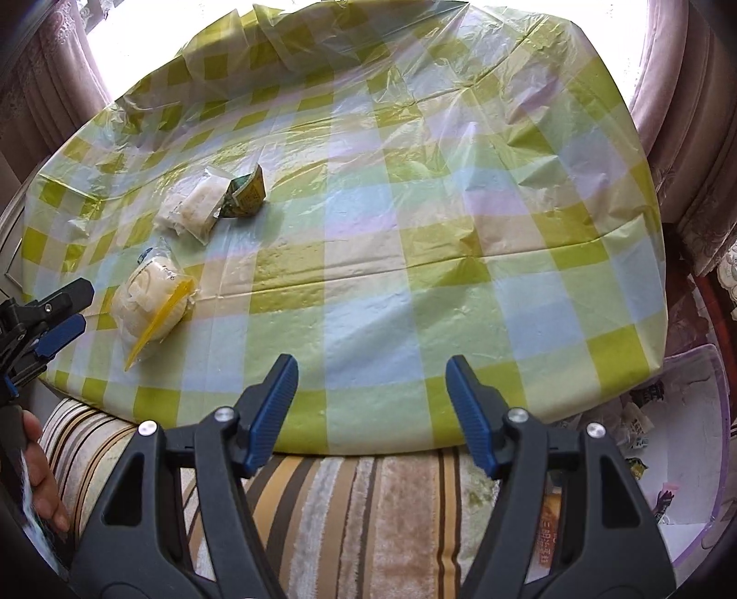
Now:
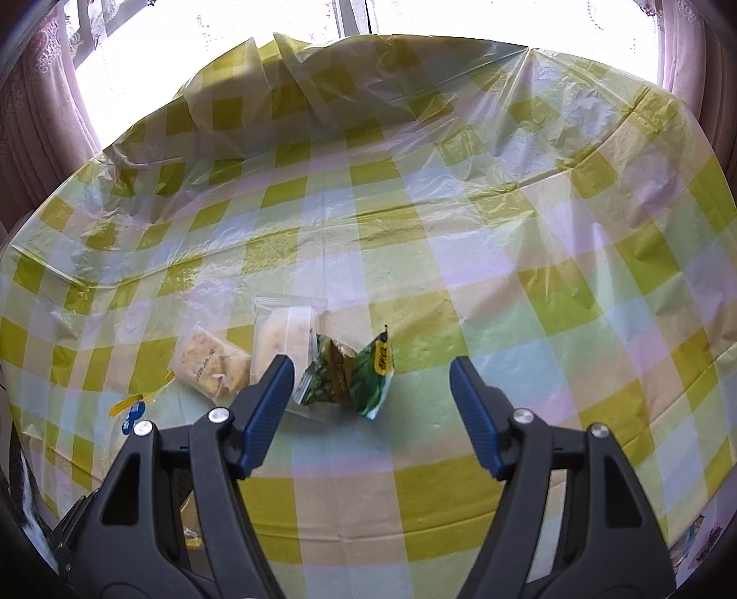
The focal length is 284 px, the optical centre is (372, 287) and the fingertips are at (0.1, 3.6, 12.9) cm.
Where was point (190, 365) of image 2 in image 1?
[165, 212]
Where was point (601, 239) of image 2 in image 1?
[473, 131]
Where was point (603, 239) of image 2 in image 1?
[475, 131]
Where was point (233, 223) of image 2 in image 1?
[211, 142]
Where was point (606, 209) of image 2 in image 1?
[488, 113]
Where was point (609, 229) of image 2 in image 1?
[485, 126]
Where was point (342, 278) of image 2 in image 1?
[268, 160]
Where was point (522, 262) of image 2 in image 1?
[391, 144]
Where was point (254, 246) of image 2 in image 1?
[222, 152]
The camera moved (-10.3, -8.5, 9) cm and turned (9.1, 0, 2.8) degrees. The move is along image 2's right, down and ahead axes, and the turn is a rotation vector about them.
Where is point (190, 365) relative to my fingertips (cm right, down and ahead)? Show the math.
Same point in image 1: (165, 212)
Lens distortion: too large to triangulate
Depth by eye ≈ 16.3 cm
Right of the camera ≈ -12.7 cm
Down from the camera ≈ 5.5 cm
From the fingertips = (right, down, depth) − fingertips = (-12.7, 5.5, 16.3) − (0.1, 3.6, 12.9) = (-12.8, 1.9, 3.4) cm
Between the fingers? no
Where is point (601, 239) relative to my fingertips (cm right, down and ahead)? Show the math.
Same point in image 1: (473, 131)
Lens distortion: too large to triangulate
Depth by eye ≈ 18.8 cm
Right of the camera ≈ 20.3 cm
Down from the camera ≈ -4.2 cm
From the fingertips = (right, down, depth) − fingertips = (20.3, -4.2, 18.8) − (0.1, 3.6, 12.9) = (20.2, -7.8, 5.9) cm
Between the fingers? no
